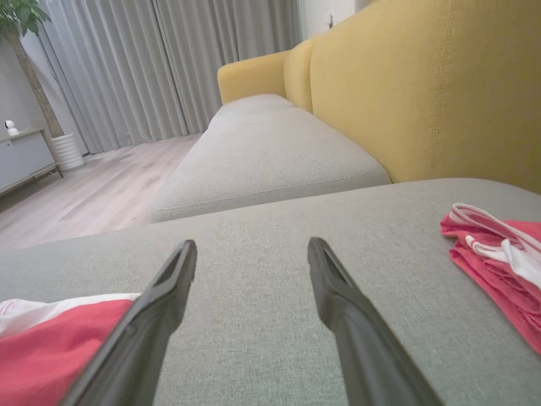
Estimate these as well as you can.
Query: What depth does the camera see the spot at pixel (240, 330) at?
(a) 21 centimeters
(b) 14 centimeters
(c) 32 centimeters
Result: a
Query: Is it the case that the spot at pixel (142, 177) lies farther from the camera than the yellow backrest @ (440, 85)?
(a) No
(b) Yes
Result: b
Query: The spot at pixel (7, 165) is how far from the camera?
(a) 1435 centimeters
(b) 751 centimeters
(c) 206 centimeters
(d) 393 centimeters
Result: c
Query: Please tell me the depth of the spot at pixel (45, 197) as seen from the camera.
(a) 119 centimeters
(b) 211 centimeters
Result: b
